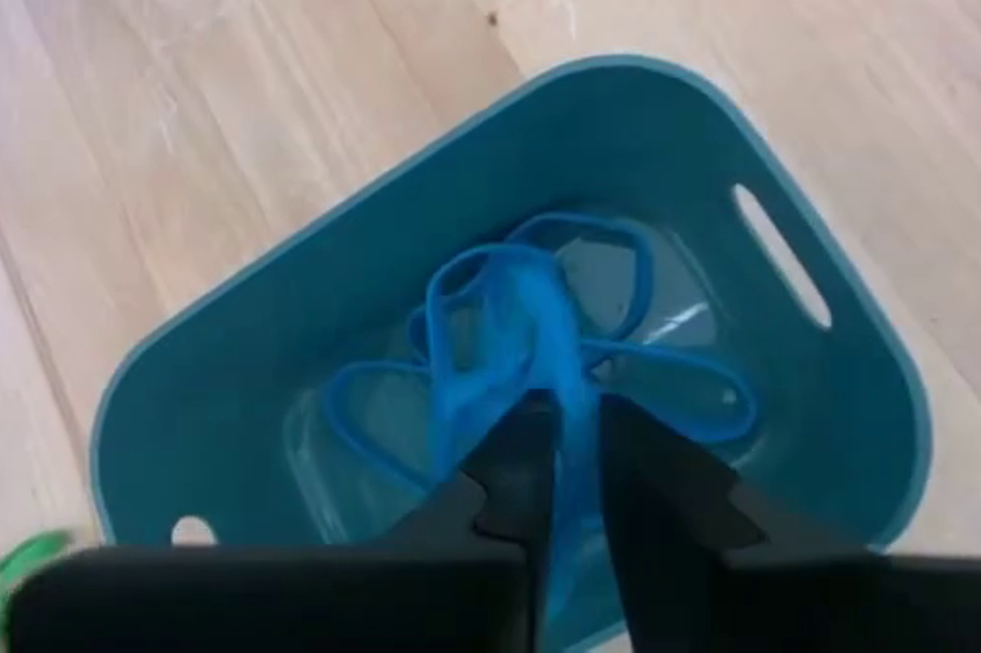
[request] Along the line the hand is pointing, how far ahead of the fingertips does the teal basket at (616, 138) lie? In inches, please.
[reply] 1.9
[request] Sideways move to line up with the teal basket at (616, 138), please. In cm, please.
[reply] right by 1.1
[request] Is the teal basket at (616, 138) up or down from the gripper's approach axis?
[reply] up
